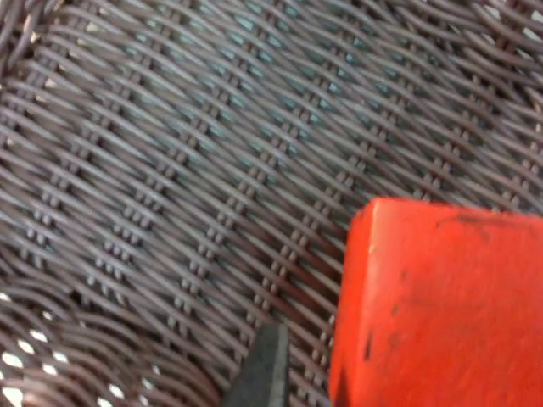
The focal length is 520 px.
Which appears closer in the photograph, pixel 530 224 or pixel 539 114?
pixel 530 224

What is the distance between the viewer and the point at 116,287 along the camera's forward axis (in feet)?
0.488

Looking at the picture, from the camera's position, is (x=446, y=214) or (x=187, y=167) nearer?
(x=446, y=214)

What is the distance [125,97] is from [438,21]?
0.095m

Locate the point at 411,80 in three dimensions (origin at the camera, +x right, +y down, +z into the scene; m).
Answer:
(0.042, -0.041, 0.155)

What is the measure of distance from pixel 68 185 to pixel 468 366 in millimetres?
117

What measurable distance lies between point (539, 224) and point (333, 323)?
2.51 inches

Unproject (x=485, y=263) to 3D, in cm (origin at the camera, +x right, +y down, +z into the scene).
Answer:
(4.1, 0.9, 10.1)

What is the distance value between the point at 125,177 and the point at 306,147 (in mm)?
54

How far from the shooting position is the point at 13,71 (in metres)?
0.156

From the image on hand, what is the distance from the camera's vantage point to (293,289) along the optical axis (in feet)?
0.490

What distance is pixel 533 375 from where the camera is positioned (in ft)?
0.318

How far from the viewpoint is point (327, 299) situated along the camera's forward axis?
14.9 cm

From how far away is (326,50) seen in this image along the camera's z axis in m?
0.157

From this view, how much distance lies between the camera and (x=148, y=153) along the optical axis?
0.154 meters

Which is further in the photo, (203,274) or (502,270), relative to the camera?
(203,274)

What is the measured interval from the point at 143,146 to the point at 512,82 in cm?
11.0

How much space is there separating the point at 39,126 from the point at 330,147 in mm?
86

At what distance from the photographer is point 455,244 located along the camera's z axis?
0.101 m

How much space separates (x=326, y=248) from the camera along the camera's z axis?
151 mm

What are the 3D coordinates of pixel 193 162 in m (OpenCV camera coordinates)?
(-0.023, -0.017, 0.154)
